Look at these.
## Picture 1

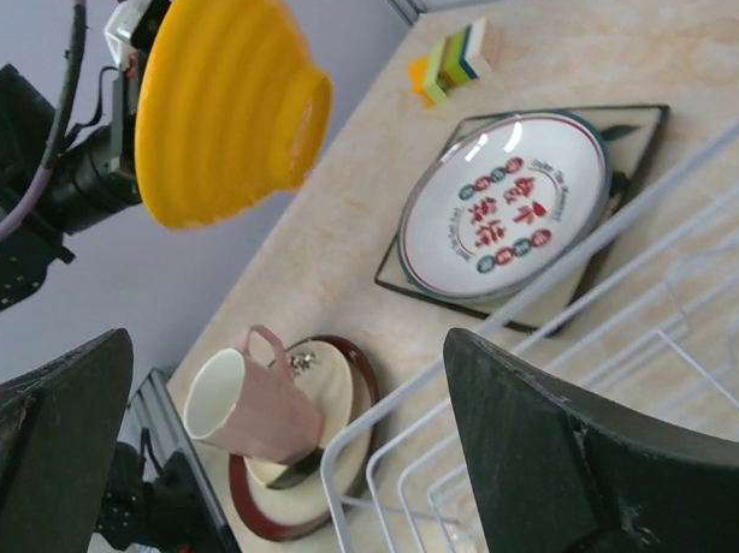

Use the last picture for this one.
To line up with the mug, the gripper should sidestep left.
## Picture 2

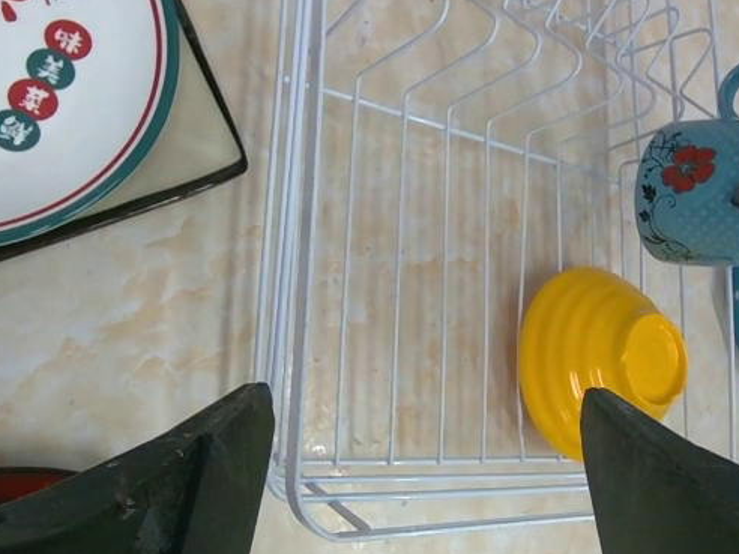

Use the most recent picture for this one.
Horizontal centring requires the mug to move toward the left.
